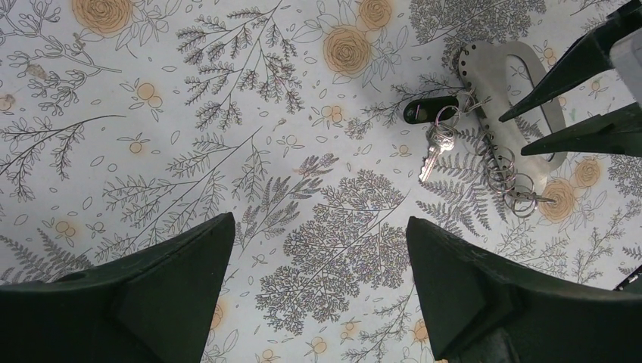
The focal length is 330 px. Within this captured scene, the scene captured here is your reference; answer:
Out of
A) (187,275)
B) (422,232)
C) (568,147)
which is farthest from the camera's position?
(568,147)

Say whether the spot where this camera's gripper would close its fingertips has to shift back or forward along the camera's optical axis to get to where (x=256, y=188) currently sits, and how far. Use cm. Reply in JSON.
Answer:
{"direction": "forward", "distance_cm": 10.9}

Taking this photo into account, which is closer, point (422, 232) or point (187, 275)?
point (187, 275)

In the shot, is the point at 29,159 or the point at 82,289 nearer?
the point at 82,289

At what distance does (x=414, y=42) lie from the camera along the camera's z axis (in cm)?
27.1

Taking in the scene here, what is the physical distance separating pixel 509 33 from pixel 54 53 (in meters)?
0.36

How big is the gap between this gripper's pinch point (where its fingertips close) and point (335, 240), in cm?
12.5

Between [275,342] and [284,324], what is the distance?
0.02 metres

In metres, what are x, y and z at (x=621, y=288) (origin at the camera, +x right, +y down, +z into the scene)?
(0.298, 0.103, 0.321)

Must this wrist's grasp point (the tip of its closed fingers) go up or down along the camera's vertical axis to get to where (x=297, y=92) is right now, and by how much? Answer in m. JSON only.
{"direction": "up", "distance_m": 0.092}

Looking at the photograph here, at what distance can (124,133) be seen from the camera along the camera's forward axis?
0.788ft

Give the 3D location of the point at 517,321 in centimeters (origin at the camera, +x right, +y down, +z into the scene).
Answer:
(4.0, 2.8, 6.6)

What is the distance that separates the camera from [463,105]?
0.924ft

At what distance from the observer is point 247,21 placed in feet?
0.82

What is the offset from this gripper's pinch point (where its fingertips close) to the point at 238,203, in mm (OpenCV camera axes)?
(-64, -4, 107)

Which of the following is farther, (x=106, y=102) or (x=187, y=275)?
(x=106, y=102)

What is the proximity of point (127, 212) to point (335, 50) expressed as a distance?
20.4cm

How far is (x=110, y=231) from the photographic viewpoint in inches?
9.56

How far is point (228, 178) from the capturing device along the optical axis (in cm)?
25.4

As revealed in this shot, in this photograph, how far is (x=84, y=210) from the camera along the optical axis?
23.9 centimetres

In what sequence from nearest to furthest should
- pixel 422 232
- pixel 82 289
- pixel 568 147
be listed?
1. pixel 82 289
2. pixel 422 232
3. pixel 568 147

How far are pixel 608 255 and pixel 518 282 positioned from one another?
0.34 metres

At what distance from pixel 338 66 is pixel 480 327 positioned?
0.740 ft

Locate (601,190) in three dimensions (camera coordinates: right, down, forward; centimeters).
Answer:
(26.9, 0.6, 31.0)

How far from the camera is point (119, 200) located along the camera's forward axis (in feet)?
0.80

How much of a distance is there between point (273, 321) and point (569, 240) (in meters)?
0.29

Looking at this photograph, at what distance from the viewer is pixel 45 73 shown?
0.753 feet
